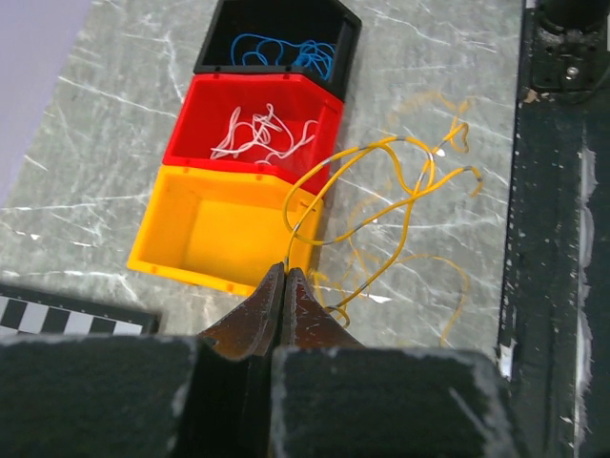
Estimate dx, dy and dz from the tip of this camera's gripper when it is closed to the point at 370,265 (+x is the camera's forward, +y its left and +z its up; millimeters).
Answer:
(254, -78, -19)

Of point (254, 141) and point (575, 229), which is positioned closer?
point (575, 229)

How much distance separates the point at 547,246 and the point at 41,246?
63.8 cm

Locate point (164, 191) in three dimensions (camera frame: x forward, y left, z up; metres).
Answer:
(0.413, 0.154, 0.044)

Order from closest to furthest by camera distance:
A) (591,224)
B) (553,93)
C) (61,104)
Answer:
(591,224), (553,93), (61,104)

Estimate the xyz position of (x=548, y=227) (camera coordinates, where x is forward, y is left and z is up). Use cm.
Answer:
(36.8, -24.4, 0.4)

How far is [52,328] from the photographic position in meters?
0.458

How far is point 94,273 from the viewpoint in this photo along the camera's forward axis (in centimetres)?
49.2

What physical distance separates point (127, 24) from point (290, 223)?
0.487m

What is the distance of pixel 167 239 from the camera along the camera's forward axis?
1.408ft

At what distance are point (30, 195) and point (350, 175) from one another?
49.1cm

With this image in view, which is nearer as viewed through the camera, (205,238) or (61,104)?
(205,238)

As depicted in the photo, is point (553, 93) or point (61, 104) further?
point (61, 104)

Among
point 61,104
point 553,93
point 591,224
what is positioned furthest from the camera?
point 61,104

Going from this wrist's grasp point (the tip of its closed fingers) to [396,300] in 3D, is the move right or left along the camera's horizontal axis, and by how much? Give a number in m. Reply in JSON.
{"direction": "right", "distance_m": 0.102}

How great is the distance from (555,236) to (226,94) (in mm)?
393

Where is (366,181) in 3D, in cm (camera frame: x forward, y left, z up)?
(43.3, -7.3, 5.7)

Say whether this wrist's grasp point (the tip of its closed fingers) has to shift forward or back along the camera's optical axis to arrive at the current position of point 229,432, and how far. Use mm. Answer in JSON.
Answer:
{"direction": "back", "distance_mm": 95}

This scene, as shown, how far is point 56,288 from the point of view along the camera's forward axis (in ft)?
1.642

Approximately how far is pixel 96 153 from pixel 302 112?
32.7 centimetres

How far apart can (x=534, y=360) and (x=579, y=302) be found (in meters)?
0.067

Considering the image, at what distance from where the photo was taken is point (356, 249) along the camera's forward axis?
412 mm

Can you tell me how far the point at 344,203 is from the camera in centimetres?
43.2

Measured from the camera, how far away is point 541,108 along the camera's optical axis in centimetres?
40.4

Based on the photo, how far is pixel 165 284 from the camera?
46.0 cm

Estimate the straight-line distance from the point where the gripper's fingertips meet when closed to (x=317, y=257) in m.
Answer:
0.273

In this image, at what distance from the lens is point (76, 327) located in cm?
45.0
